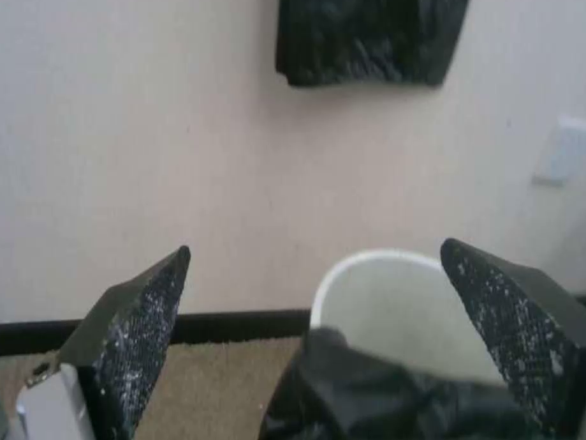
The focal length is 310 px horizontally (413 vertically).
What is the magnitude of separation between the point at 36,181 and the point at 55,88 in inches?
4.62

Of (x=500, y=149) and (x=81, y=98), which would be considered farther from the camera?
(x=500, y=149)

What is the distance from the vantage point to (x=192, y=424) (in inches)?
20.06

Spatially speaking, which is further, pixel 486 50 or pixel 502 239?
pixel 502 239

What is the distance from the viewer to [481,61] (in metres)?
0.51

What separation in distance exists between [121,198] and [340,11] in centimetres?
38.7

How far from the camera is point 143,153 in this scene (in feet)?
1.54

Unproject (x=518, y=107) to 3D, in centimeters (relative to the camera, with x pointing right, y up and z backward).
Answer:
(40.6, 15.2, -56.2)

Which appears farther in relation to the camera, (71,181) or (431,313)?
(71,181)

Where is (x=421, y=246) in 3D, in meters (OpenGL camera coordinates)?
(0.272, -0.041, -0.660)

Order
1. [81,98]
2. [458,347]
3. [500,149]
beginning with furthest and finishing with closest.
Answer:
[500,149], [81,98], [458,347]

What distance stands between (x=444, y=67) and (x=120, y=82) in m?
0.48

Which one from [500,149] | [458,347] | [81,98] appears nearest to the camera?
[458,347]

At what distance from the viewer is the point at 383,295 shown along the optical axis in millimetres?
334

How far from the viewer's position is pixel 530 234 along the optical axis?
27.57 inches

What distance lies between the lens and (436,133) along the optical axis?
0.56 meters

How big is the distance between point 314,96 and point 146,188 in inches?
11.31

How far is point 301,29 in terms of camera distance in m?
0.39

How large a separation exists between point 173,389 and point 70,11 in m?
0.45

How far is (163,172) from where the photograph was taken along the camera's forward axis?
0.49m

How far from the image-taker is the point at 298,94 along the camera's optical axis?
1.576 feet

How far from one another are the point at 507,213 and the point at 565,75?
214 millimetres

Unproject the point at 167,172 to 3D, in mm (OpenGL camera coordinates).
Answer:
(-197, 57, -490)
